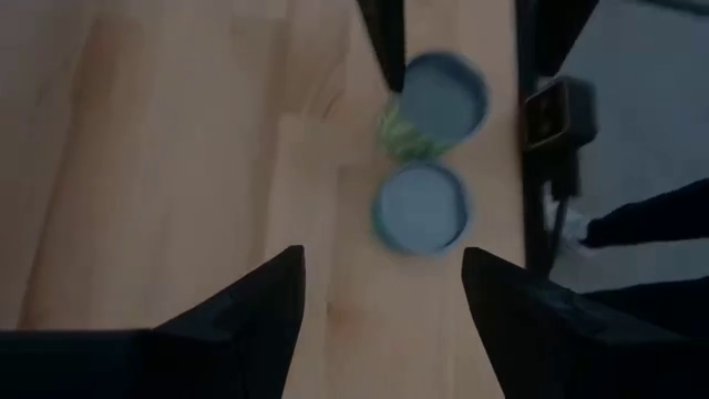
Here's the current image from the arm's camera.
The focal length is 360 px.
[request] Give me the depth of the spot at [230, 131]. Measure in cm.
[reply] 25.6 cm.
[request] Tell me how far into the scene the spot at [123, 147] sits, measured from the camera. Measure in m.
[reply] 0.240 m.
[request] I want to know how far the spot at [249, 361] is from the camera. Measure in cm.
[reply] 6.4 cm.
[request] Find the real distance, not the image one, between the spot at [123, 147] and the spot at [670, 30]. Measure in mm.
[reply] 2038 mm.
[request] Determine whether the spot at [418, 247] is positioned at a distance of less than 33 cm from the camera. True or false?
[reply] True.
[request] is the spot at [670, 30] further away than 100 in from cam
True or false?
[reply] False.
